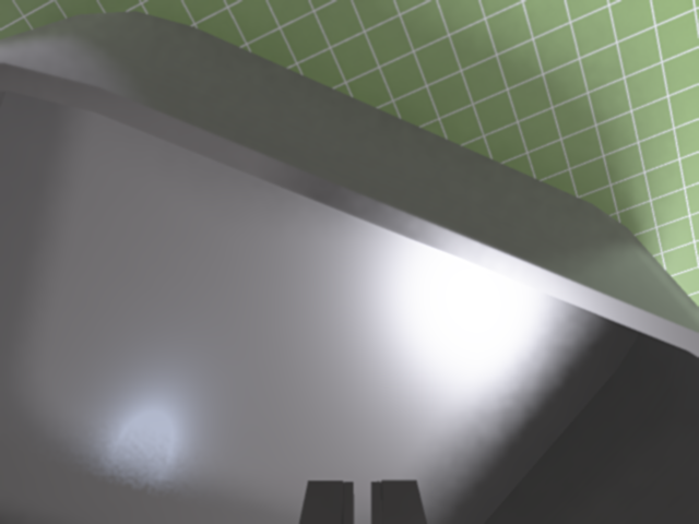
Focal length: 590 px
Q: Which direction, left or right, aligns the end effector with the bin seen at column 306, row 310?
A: Left, that's it.
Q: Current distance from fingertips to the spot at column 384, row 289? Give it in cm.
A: The spot at column 384, row 289 is 7.9 centimetres away.
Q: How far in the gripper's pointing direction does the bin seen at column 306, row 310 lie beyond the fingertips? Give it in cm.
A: I'd say 7.8 centimetres.
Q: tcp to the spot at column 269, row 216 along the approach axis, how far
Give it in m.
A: 0.078 metres or so.
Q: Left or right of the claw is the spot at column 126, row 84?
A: Pretty sure it's left.
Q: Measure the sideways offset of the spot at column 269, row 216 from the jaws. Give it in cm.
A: It comes to 3.0 centimetres left.
